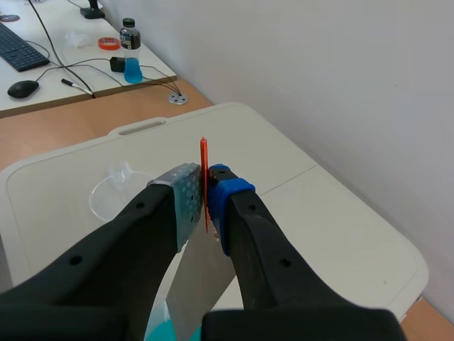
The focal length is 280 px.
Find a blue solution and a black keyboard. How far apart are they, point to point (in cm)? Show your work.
Blue solution: at (133, 74), depth ≈ 105.4 cm
Black keyboard: at (23, 57), depth ≈ 103.7 cm
Gap in the image plane ≈ 41.9 cm
Depth gap = 105.4 − 103.7 = 1.7 cm
Straight-line distance = √(gap in the image plane² + depth gap²) = √(41.9² + 1.7²) = 41.9 cm
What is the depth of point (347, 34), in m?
0.577
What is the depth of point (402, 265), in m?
0.450
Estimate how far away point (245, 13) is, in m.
0.773
